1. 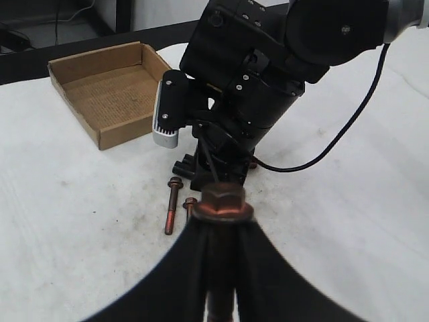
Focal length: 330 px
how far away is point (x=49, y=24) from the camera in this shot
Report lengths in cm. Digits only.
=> 173.9
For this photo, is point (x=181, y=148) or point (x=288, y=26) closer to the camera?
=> point (x=288, y=26)
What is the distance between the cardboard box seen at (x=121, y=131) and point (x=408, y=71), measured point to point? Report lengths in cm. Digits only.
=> 62.0
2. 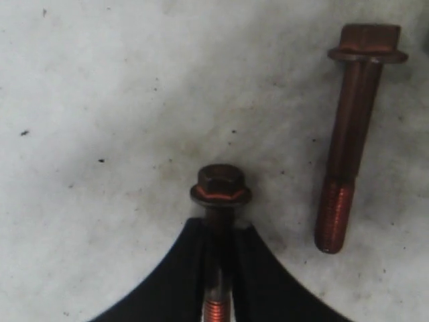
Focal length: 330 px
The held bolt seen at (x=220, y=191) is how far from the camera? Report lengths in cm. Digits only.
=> 10.2
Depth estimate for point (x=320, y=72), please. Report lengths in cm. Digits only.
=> 9.9
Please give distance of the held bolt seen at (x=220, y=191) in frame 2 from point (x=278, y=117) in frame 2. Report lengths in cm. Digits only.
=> 2.9
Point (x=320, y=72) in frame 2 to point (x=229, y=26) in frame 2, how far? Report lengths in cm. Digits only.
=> 3.0
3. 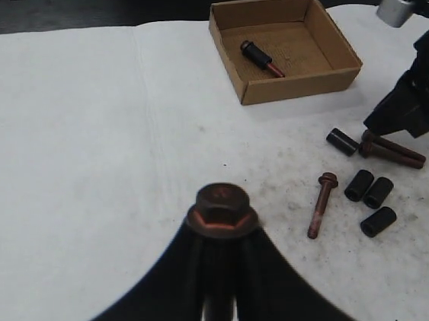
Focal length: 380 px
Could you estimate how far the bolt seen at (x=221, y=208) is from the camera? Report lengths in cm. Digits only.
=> 10.2
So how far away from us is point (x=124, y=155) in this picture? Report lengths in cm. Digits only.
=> 40.1
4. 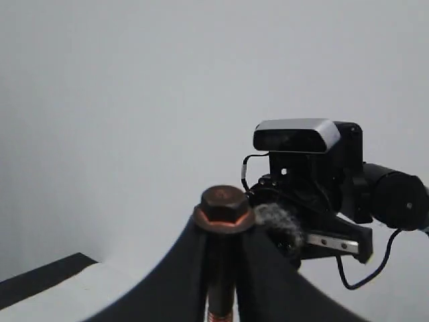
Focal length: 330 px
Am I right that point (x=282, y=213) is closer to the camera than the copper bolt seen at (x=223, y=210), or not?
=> no
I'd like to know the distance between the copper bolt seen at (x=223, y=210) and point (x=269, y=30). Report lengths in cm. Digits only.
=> 56.3
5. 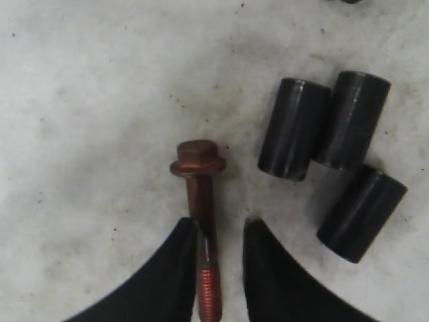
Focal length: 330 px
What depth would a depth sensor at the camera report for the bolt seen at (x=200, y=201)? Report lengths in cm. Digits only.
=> 11.5
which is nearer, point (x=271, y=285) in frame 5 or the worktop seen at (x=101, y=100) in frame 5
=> point (x=271, y=285) in frame 5
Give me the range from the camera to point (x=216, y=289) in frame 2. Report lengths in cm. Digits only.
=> 10.8
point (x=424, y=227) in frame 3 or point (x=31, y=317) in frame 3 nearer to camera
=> point (x=31, y=317) in frame 3
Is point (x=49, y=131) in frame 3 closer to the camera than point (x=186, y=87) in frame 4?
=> yes
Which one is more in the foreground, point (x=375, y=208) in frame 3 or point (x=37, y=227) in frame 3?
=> point (x=37, y=227) in frame 3
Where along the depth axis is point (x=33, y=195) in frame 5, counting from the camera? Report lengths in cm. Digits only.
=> 12.1
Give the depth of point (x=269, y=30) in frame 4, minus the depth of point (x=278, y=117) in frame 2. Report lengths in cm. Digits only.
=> 49.8
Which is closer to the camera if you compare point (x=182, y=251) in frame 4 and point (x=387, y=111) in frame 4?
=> point (x=182, y=251) in frame 4
